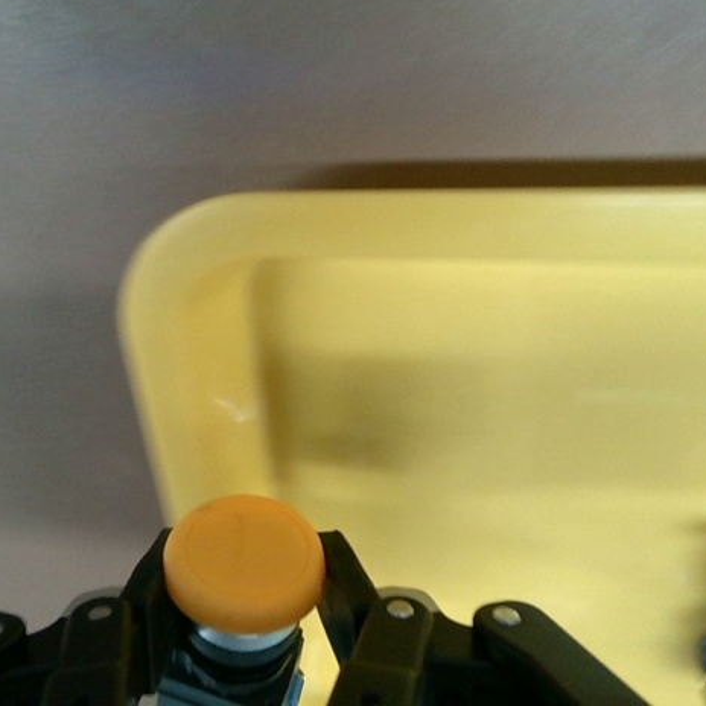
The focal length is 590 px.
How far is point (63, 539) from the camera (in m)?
0.250
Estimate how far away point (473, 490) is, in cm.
19.1
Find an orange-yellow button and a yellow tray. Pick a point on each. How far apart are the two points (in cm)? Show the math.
Orange-yellow button: pixel (244, 557), depth ≈ 13.7 cm
Yellow tray: pixel (510, 387), depth ≈ 16.8 cm
Offset across the image ≈ 8.3 cm
Depth offset = 16.8 − 13.7 = 3.1 cm
Distance = √(offset across the image² + depth offset²) = √(8.3² + 3.1²) = 8.9 cm
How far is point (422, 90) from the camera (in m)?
0.132
